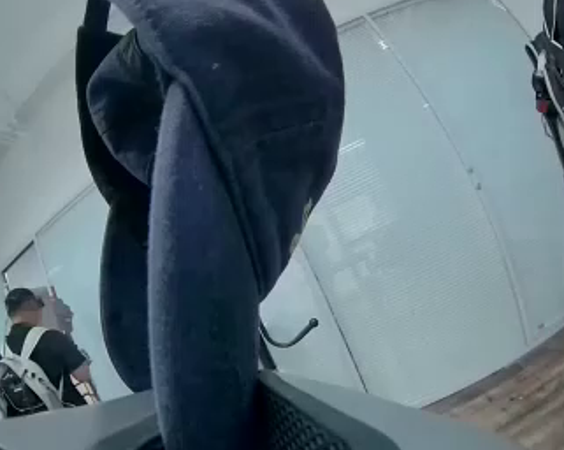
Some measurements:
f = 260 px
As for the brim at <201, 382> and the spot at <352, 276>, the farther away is the spot at <352, 276>.
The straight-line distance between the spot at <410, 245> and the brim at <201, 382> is 1.49 m.
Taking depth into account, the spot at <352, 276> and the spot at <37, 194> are 2.61 m apart.
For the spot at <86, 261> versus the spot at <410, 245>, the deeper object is the spot at <86, 261>.
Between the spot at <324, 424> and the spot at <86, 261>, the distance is 2.20 m.
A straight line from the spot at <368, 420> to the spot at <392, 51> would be 1.81 m long.
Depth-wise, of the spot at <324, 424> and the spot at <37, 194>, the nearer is the spot at <324, 424>.
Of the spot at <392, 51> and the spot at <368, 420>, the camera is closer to the spot at <368, 420>.
